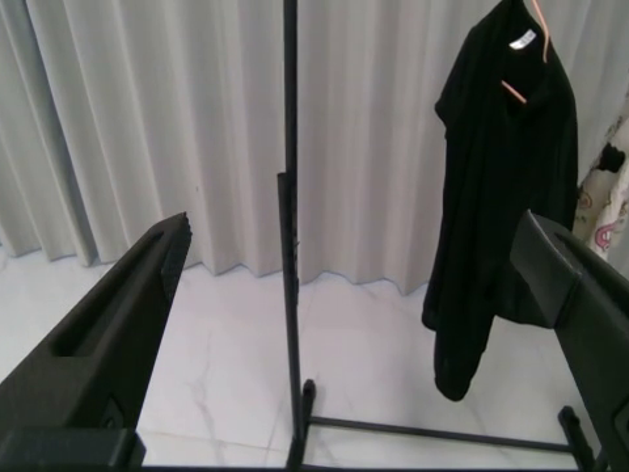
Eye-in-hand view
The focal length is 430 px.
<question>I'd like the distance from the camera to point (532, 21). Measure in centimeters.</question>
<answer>58 centimetres.</answer>
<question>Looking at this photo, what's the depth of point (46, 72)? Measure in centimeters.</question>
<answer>144 centimetres.</answer>
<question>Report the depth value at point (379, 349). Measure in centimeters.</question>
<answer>140 centimetres.</answer>
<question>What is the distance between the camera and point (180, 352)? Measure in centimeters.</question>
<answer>138 centimetres.</answer>
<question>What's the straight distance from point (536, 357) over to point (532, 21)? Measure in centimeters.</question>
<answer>115 centimetres.</answer>
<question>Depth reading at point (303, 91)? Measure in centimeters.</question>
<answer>139 centimetres.</answer>
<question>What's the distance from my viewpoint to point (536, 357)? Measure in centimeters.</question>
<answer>139 centimetres.</answer>
